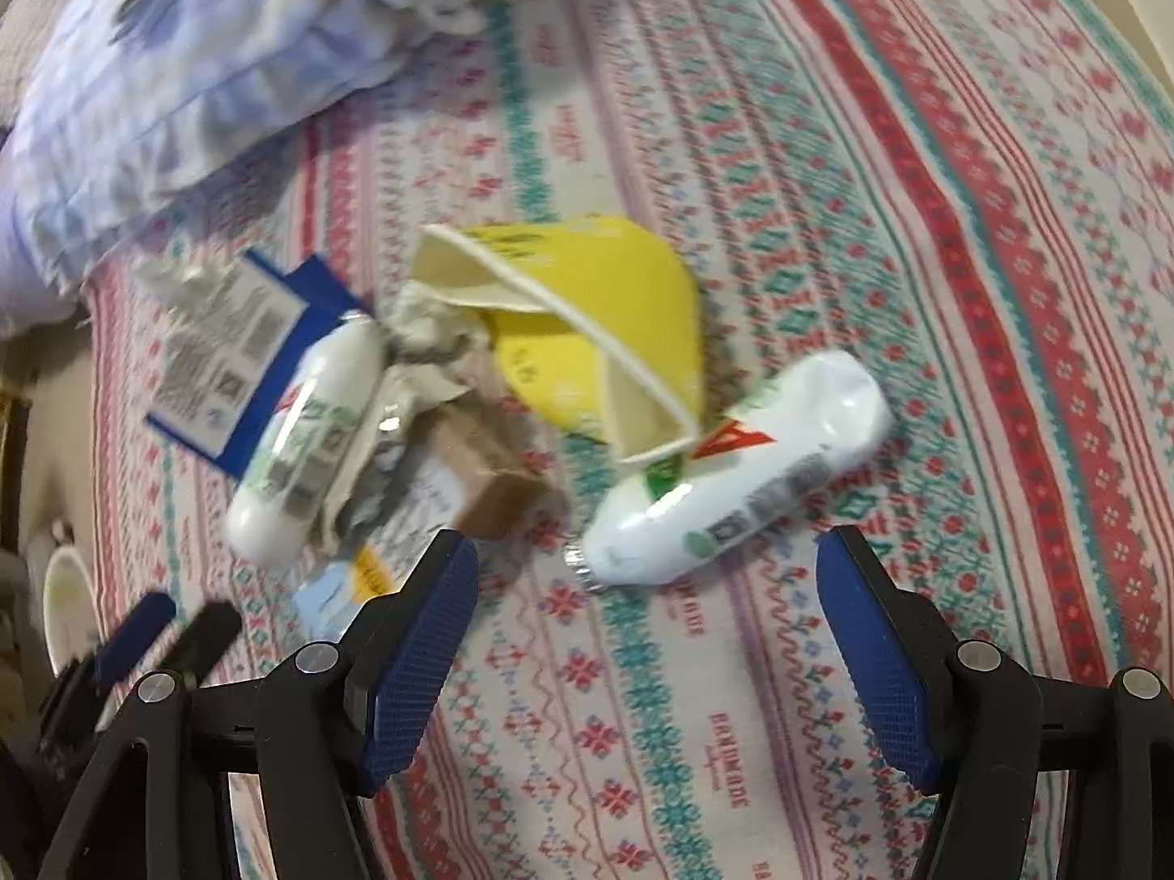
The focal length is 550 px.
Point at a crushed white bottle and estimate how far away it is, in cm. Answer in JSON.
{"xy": [820, 417], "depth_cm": 16.4}
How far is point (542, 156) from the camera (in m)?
0.245
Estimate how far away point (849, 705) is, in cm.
16.3
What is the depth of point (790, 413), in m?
0.168
